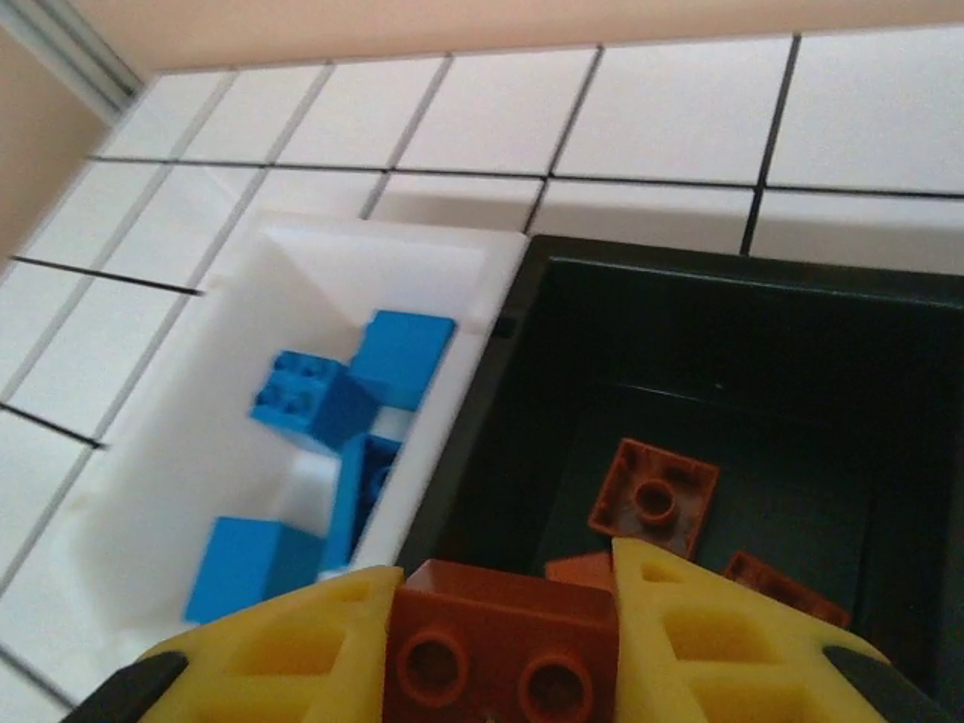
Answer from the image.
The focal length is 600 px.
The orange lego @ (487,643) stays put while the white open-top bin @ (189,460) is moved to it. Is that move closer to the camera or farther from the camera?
closer
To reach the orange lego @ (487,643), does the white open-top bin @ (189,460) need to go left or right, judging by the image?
right
